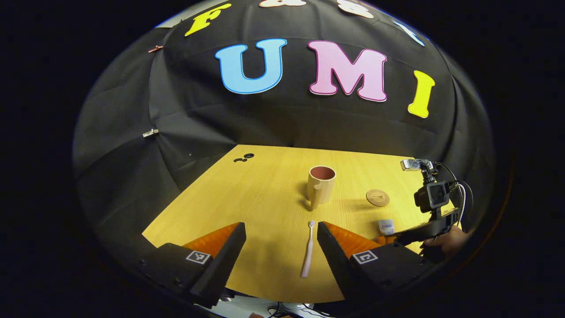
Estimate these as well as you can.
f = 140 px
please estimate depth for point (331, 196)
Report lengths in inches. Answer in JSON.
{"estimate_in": 16.3}

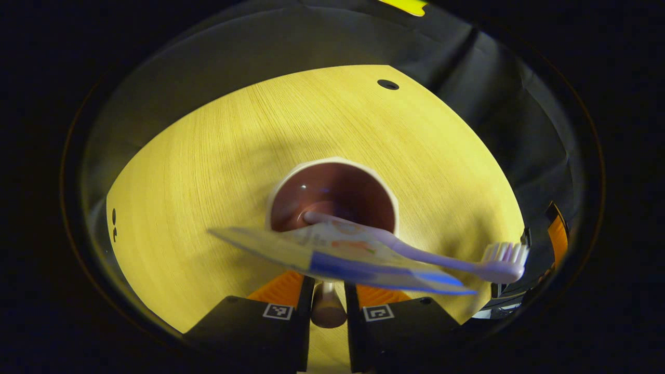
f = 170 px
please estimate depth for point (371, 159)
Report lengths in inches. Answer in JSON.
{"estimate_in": 8.8}

